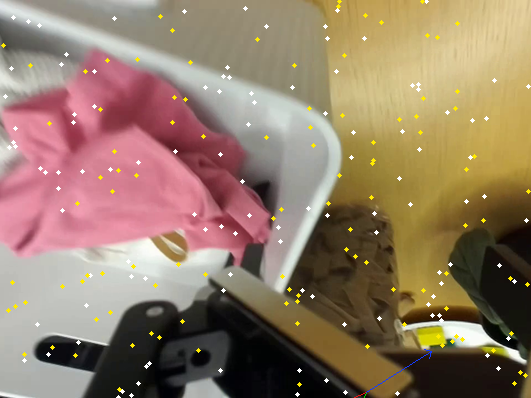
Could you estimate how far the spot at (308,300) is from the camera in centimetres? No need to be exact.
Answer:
34 cm
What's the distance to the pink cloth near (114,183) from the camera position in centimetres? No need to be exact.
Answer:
30 cm
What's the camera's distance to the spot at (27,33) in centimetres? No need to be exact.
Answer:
31 cm
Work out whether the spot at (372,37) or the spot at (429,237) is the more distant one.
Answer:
the spot at (429,237)
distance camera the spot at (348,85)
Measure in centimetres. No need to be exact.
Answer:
31 cm
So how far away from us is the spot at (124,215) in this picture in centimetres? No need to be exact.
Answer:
32 cm
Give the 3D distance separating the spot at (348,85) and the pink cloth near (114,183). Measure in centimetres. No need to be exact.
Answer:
19 cm
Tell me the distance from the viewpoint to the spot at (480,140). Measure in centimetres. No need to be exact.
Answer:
33 cm
